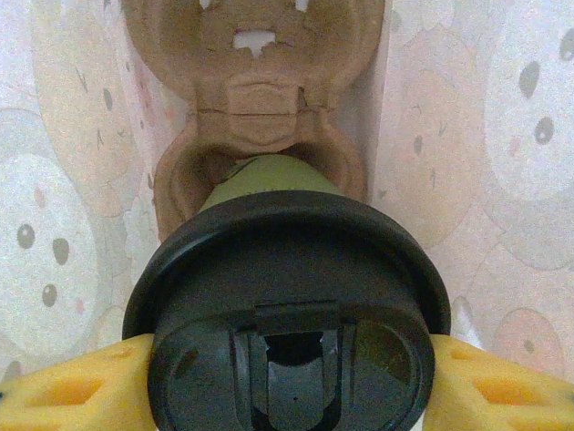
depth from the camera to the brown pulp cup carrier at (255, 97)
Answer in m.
0.158 meters
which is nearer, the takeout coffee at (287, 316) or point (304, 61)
The takeout coffee at (287, 316)
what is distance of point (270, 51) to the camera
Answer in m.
0.175 meters
